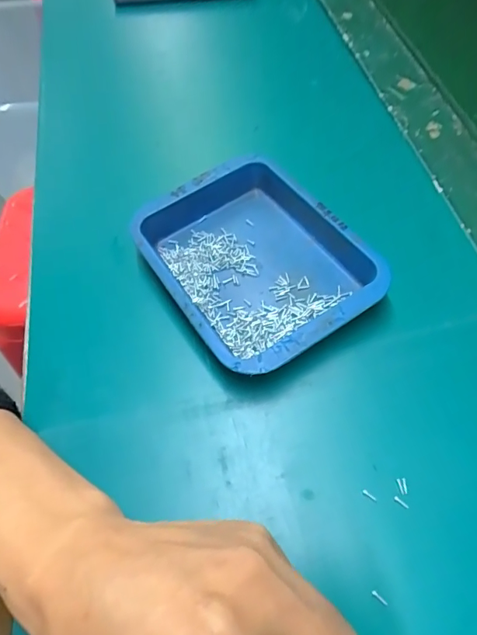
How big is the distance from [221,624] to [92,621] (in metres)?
0.045

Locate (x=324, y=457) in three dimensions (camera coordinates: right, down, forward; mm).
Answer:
(47, 77, 256)

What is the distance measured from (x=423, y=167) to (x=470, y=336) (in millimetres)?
150

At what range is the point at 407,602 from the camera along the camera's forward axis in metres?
0.218

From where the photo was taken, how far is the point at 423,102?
0.395 meters

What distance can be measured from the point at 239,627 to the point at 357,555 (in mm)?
121

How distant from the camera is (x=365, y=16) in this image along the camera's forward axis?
18.65 inches

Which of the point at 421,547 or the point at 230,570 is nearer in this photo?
the point at 230,570

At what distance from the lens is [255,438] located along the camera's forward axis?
0.264 metres

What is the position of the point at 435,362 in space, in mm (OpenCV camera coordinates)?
(116, 26, 273)

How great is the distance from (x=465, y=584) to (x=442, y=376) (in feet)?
0.346

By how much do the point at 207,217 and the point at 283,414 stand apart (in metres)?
0.163

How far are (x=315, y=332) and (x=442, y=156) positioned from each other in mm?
200

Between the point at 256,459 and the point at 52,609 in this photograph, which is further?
the point at 256,459

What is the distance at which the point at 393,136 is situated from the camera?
37.9 centimetres

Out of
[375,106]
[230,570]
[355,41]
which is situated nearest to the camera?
[230,570]

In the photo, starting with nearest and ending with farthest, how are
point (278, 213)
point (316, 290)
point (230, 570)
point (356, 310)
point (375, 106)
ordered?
1. point (230, 570)
2. point (356, 310)
3. point (316, 290)
4. point (278, 213)
5. point (375, 106)

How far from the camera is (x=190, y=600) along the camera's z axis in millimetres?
136

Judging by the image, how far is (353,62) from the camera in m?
0.431

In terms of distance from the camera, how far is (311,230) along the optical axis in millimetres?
328

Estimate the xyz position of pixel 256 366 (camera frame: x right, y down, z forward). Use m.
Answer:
(0.010, 0.027, 0.258)

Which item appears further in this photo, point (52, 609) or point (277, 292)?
point (277, 292)

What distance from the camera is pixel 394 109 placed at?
1.292 feet
